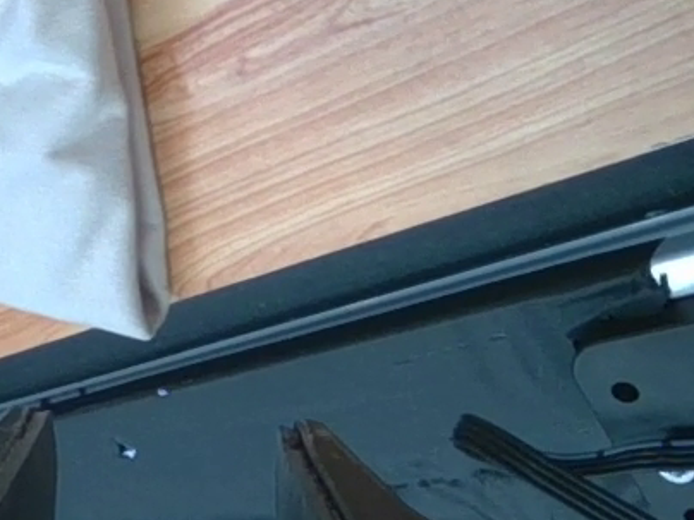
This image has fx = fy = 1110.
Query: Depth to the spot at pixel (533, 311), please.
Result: 10.9in
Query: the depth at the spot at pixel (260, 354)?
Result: 12.9in
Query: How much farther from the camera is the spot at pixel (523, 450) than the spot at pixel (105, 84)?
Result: 1.9in
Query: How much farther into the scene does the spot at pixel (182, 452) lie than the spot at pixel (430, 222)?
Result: 3.3in
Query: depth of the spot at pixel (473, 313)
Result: 11.2in
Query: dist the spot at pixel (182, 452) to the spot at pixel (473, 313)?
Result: 5.0in
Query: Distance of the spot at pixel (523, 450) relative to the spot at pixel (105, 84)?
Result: 5.7in
